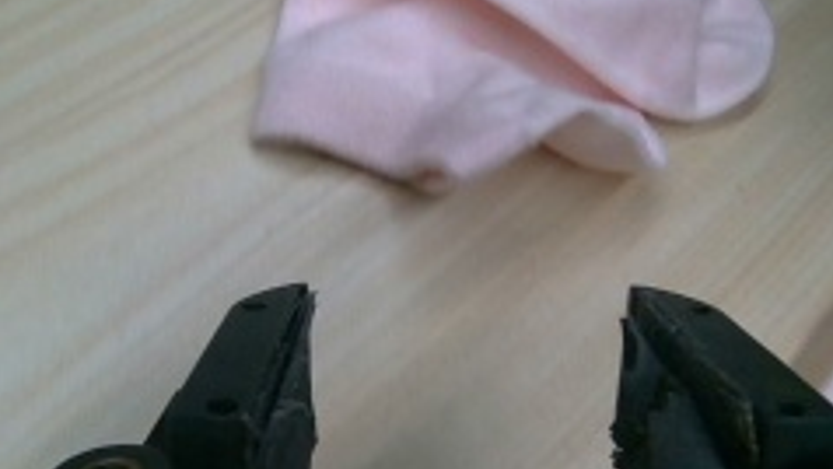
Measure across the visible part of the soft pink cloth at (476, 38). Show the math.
True size: about 12.4 cm
Endpoints: (278, 38), (771, 38)
Size in pixels = 771 - 278 = 493 px
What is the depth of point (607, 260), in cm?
17.0
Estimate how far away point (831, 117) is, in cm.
19.7
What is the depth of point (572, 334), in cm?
16.2
